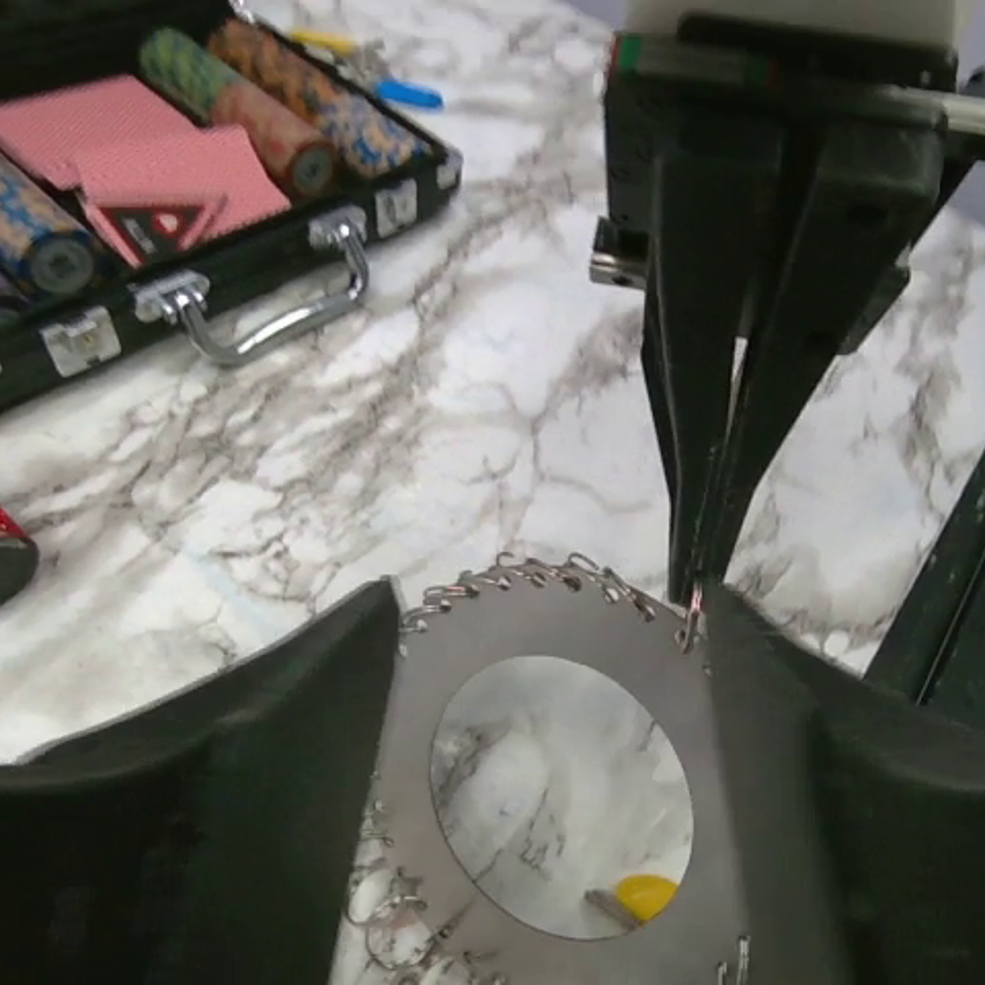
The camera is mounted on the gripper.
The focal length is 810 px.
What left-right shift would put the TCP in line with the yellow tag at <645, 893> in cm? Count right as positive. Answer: 2.7
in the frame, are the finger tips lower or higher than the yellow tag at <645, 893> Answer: higher
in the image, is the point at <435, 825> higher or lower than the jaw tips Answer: lower
